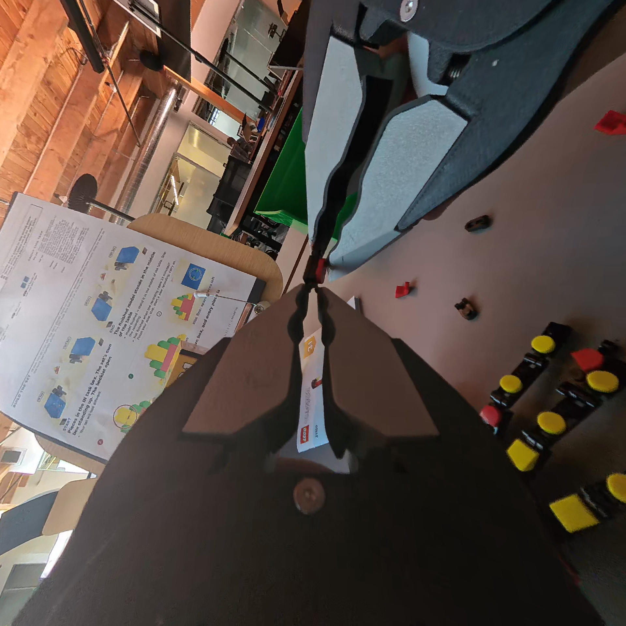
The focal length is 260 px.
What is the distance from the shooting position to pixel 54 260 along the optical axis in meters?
0.379

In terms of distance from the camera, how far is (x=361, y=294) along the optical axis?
27.9 centimetres

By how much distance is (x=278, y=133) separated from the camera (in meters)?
1.727

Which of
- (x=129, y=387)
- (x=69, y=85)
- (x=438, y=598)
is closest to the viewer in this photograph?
(x=438, y=598)

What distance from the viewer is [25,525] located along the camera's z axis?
141.1 centimetres

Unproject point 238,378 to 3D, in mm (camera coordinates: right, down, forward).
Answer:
(-22, 20, 79)

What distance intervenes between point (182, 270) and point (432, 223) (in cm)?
31.0

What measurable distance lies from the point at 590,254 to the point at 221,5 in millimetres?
7808

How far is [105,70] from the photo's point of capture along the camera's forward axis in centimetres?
417.6

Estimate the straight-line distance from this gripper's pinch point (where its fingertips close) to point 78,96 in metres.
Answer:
6.329

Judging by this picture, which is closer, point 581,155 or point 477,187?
point 581,155

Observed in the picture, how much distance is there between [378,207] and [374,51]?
0.057m

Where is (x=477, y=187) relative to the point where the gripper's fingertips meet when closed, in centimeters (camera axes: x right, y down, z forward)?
(12.6, -8.1, 4.8)

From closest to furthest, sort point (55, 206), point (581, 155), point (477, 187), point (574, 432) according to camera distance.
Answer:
point (574, 432) < point (581, 155) < point (477, 187) < point (55, 206)

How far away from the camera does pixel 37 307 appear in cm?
36.8

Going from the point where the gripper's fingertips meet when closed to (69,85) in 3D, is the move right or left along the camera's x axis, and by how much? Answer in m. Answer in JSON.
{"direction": "left", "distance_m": 3.683}

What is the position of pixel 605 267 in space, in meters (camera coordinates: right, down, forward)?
(0.133, -0.021, 0.120)

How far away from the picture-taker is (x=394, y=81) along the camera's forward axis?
0.108 m

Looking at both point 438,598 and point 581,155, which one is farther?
point 581,155

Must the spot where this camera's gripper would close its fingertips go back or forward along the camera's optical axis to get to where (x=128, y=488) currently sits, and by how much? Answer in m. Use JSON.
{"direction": "back", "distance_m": 0.098}

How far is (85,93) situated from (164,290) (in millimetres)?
6084

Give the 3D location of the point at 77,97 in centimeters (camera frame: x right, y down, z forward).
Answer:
(-365.8, -334.9, 408.4)

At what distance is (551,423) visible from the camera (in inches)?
4.00

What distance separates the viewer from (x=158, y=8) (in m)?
1.575

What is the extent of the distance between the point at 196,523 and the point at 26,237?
1.865 feet

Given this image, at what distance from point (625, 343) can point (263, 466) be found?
147 mm
